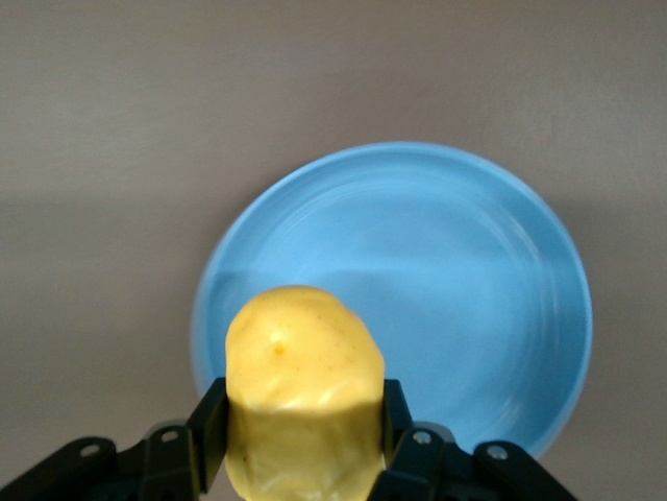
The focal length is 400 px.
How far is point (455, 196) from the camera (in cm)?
20.9
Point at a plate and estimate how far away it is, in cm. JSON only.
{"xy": [460, 270], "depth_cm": 22.0}
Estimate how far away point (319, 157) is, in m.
0.214
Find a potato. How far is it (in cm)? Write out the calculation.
Pixel: (304, 360)
Opposite edges: (227, 393), (381, 393)
Apparent size = 381 - 227 = 154 px
True size ≈ 5.2 cm
Distance from the camera = focal length × true size / apparent size = 400 × 5.2 / 154 = 13.5 cm
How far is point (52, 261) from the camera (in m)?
0.225
